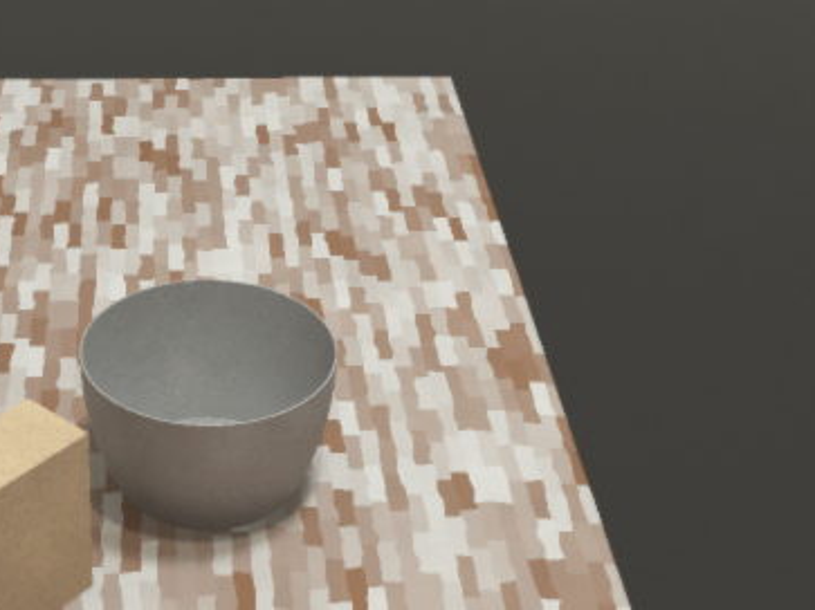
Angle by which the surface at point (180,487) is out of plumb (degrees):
14 deg
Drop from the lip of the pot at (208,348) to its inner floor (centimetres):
8.3cm
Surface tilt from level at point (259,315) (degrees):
86 deg
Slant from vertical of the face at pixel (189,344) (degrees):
12 deg
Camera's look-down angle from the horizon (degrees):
33 deg
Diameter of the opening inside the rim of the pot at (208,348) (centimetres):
13.7cm
